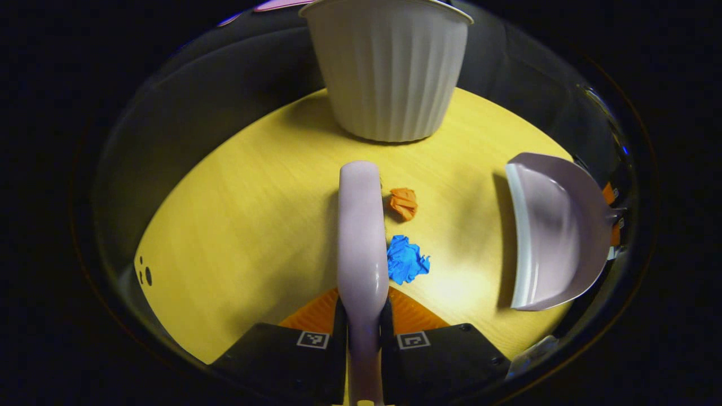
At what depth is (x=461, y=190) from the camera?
0.589ft

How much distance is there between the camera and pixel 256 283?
14.4 cm

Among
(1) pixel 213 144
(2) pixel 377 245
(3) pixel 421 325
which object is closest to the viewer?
(3) pixel 421 325

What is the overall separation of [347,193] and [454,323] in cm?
16.9

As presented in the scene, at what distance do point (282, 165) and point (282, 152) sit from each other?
2.7cm

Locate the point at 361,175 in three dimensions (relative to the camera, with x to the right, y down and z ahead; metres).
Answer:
(0.001, -0.028, 0.138)

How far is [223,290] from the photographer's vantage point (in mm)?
137

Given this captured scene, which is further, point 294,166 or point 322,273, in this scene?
point 294,166

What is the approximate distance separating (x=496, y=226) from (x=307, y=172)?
0.745 feet

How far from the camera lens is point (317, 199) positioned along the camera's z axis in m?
0.183

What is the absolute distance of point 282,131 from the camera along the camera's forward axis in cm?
24.1

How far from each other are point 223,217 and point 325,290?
0.525 feet

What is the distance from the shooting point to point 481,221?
162 millimetres

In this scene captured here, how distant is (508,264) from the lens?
0.449ft

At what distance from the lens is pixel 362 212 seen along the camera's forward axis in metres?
0.127

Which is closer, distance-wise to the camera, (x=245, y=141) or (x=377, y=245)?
(x=377, y=245)

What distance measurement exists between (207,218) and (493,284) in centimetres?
35.1

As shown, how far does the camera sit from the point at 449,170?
0.632 feet

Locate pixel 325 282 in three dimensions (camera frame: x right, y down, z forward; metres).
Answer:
(-0.031, 0.076, 0.145)

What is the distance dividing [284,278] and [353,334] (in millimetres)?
89

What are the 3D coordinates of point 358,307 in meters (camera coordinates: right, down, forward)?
(-0.001, 0.073, 0.100)

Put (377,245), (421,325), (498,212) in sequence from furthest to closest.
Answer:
(498,212)
(377,245)
(421,325)
